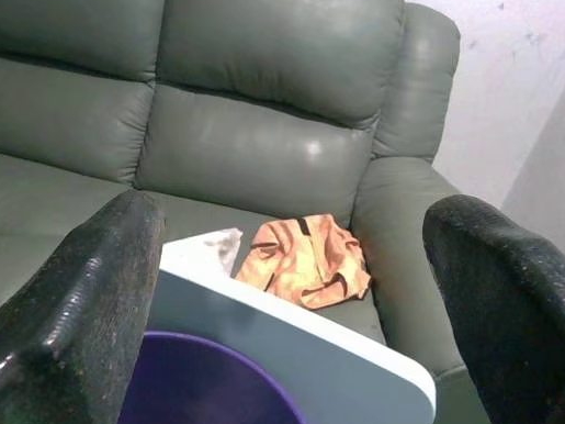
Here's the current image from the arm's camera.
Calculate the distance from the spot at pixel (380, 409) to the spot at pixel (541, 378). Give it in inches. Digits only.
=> 15.6
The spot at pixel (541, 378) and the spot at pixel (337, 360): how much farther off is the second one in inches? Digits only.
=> 14.1
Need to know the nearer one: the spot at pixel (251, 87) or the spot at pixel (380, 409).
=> spot at pixel (380, 409)
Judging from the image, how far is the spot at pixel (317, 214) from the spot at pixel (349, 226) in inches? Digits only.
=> 3.1
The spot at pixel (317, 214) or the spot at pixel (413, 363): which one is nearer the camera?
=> spot at pixel (413, 363)
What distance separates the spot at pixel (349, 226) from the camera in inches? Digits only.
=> 39.5
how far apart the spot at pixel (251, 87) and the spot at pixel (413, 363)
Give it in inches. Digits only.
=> 27.7
